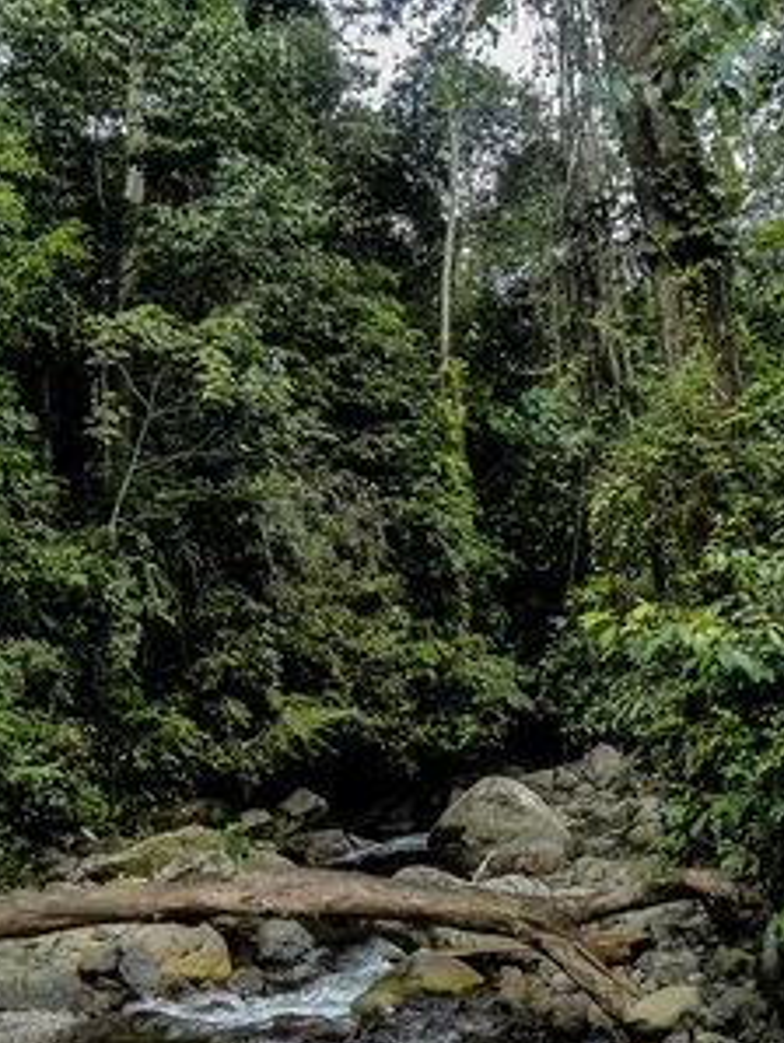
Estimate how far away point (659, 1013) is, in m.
4.707
